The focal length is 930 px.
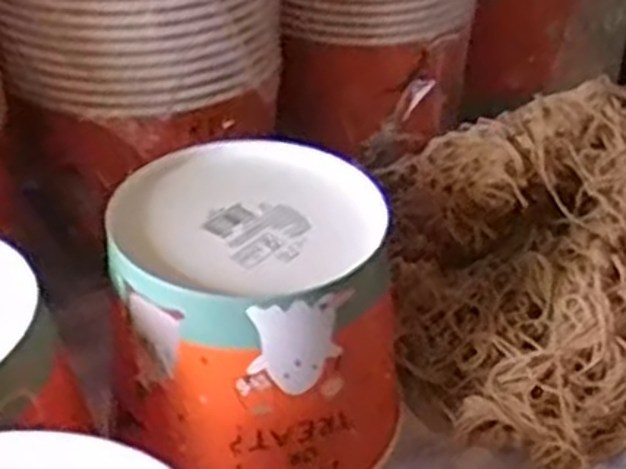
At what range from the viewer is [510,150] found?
626 mm

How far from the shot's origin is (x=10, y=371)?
397 mm

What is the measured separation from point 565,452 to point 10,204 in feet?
1.190

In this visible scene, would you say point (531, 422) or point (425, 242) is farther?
point (425, 242)

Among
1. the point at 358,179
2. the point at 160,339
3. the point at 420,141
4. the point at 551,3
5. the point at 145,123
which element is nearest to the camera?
the point at 160,339

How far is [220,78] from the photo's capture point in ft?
1.792

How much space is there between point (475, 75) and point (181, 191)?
1.409ft

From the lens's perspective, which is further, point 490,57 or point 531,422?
point 490,57

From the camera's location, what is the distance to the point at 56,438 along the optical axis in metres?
0.352

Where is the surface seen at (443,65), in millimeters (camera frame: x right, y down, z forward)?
(92, -120, 663)

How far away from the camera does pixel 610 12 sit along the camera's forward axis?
30.84 inches

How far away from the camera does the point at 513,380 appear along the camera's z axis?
518 millimetres

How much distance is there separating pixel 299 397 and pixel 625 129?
1.224ft

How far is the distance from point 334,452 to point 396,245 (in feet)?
0.565

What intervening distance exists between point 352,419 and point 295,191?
121 mm

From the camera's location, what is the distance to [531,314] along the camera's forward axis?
21.71 inches

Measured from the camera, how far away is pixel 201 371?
0.435 meters

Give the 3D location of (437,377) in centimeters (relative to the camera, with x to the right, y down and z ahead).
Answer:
(7.2, 8.3, 54.0)

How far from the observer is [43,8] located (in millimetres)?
510

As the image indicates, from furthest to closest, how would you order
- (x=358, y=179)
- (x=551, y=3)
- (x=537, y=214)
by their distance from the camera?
(x=551, y=3) → (x=537, y=214) → (x=358, y=179)

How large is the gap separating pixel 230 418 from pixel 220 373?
2.7 cm

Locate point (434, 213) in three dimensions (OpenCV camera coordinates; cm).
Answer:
(7.9, -1.4, 60.3)

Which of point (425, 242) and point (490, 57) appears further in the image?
point (490, 57)
